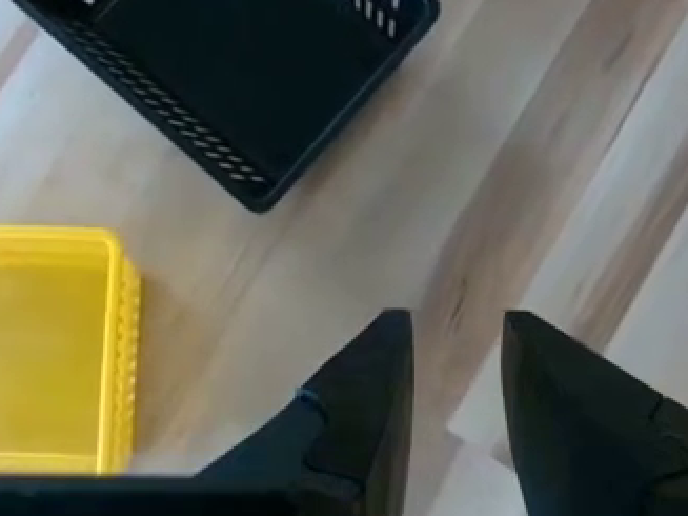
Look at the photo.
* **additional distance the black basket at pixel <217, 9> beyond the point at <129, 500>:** 29.4 cm
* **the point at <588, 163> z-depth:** 30.8 cm
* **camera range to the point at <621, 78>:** 30.7 cm
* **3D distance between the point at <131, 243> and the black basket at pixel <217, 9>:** 11.9 cm
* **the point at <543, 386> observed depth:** 8.1 cm
